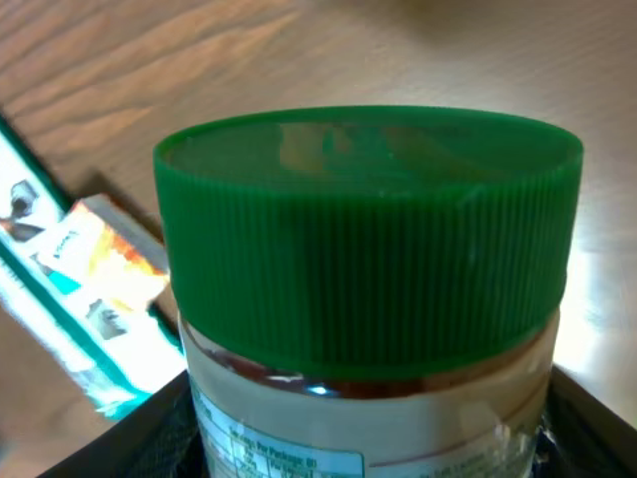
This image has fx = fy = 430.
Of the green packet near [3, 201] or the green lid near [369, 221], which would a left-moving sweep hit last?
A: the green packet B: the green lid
A
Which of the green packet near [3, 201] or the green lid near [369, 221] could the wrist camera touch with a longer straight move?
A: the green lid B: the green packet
B
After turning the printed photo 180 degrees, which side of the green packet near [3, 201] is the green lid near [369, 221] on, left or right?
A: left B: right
A
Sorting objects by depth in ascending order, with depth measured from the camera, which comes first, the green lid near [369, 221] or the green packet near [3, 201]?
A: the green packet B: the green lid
B
